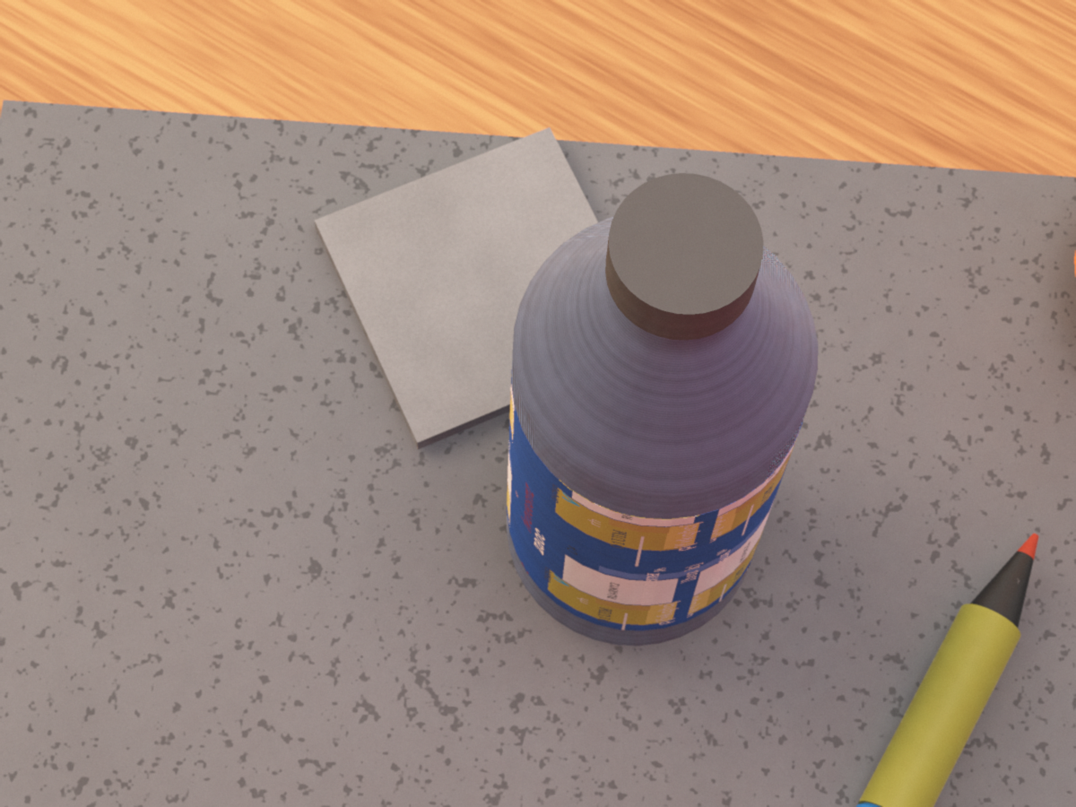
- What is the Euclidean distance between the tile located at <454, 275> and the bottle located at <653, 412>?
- About 16.9 cm apart.
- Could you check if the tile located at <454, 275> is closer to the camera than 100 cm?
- yes
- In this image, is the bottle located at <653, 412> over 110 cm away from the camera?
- no
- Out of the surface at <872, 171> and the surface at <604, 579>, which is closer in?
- Pretty sure it's the surface at <604, 579>.
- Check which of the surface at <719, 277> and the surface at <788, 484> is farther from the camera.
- Probably the surface at <788, 484>.
